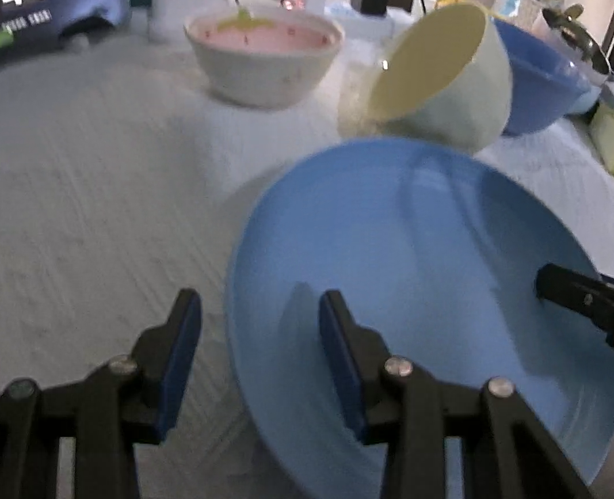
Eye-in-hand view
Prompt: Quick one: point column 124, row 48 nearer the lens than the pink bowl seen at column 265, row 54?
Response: Nope.

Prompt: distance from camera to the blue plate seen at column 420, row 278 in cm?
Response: 16.6

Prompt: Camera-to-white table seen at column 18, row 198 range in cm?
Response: 16.0

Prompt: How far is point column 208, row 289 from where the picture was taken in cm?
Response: 15.6

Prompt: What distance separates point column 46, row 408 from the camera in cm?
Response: 6.0

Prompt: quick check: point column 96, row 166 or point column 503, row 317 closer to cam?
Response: point column 503, row 317

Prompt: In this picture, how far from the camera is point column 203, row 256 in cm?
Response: 16.6

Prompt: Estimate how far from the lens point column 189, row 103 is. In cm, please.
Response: 23.9

